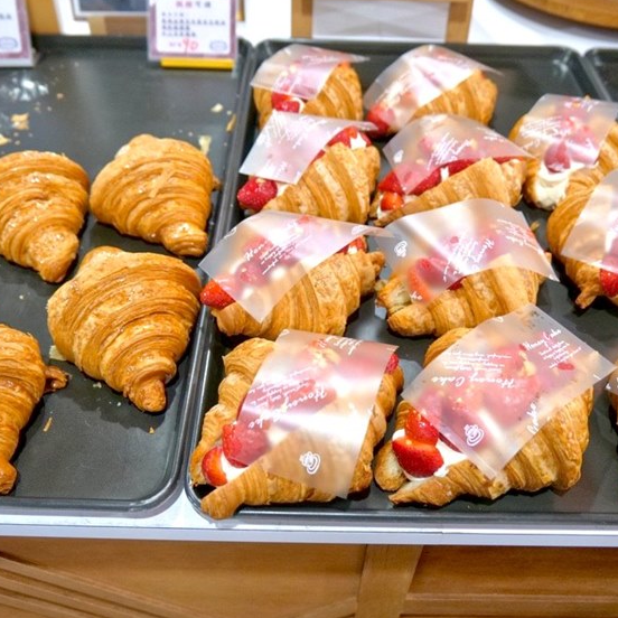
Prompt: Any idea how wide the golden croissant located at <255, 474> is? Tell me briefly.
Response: About 124mm, judging by the image.

